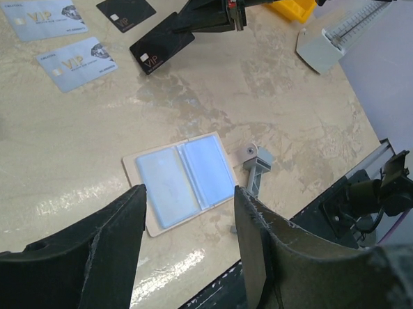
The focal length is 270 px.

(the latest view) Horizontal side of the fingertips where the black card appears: left
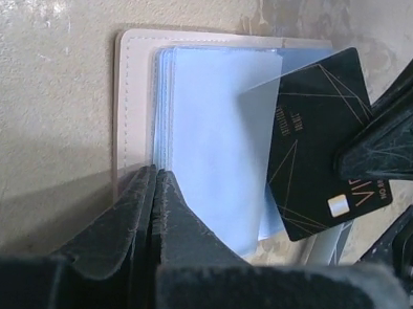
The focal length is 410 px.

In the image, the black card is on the right.
